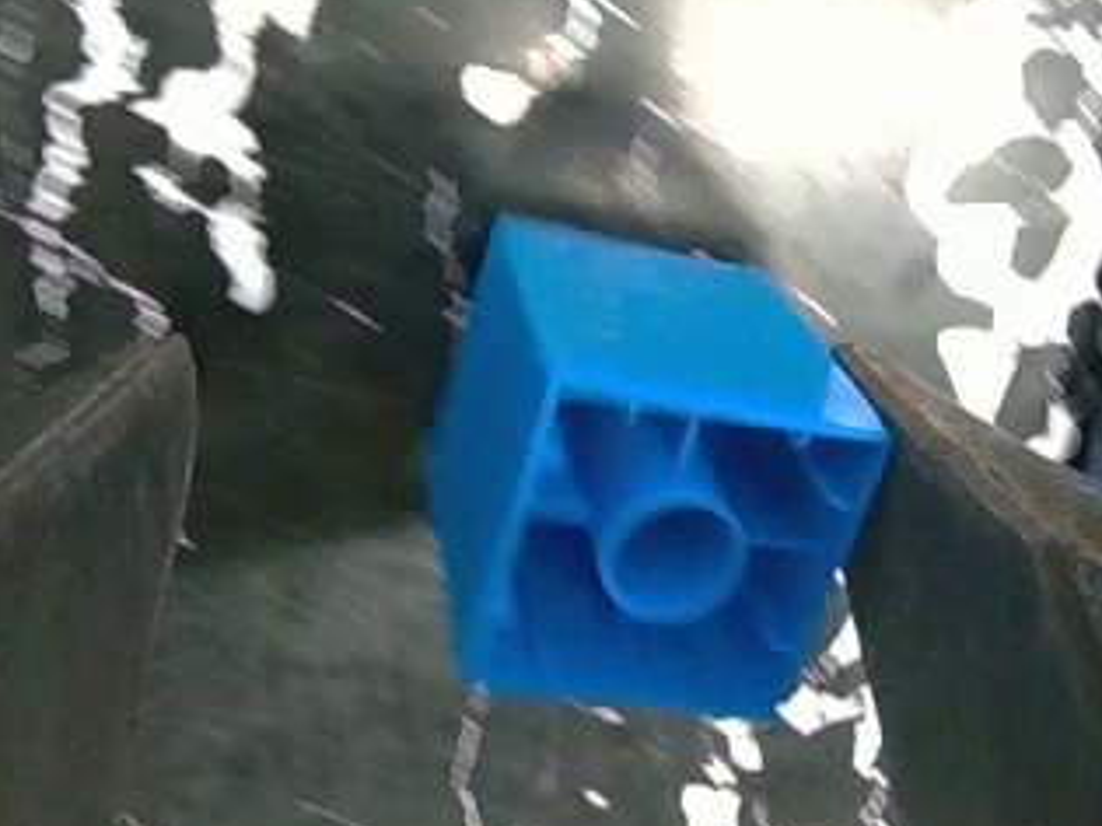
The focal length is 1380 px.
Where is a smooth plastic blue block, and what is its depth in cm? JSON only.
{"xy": [659, 456], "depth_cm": 12.8}
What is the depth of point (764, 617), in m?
0.14
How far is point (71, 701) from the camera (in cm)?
10.7
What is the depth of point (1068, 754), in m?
0.08
